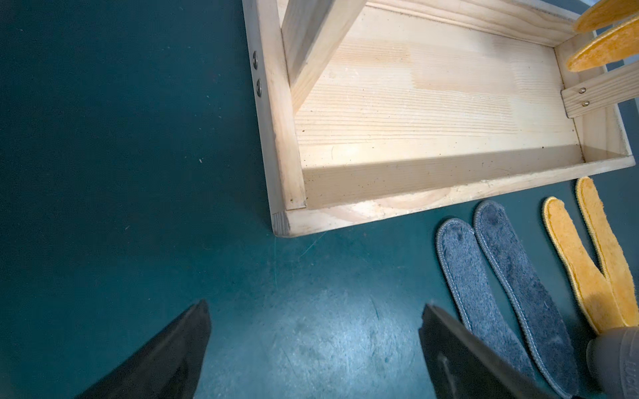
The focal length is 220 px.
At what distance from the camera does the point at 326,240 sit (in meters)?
0.201

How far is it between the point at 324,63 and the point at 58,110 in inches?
6.97

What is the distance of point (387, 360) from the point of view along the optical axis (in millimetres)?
205

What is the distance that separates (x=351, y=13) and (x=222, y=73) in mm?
132

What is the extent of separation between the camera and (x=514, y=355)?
0.256 m

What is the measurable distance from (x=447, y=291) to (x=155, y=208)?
0.284m

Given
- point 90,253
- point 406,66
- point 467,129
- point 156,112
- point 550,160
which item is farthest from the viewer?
point 550,160

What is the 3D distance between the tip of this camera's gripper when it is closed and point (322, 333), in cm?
11.1

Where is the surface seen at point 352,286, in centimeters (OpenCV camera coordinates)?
(3.3, 8.0, 20.3)

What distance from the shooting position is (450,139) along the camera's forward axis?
27.1cm

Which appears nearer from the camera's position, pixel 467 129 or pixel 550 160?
pixel 467 129

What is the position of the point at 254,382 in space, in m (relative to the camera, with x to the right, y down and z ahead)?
(-0.045, 0.132, 0.165)

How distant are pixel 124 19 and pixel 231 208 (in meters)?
0.156

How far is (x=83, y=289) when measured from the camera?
0.139m

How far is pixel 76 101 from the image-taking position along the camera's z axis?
0.151m

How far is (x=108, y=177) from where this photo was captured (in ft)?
0.498

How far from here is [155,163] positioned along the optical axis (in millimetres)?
163

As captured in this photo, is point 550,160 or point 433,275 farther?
point 550,160

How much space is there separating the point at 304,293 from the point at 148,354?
0.135 metres

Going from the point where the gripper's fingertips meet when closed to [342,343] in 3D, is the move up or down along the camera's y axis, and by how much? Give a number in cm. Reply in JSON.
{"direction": "down", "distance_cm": 7.1}

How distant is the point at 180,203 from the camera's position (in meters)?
0.164

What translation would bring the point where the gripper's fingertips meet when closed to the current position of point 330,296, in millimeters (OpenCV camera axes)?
(12, 34, 99)

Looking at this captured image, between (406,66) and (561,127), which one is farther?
(561,127)

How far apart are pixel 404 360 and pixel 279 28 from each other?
282 millimetres

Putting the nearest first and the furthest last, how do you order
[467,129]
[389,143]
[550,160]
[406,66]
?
[389,143], [406,66], [467,129], [550,160]

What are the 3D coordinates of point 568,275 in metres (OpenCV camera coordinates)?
(0.368, 0.114, 0.326)

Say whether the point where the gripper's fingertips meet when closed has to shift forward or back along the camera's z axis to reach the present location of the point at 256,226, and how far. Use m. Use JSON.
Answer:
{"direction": "forward", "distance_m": 0.086}
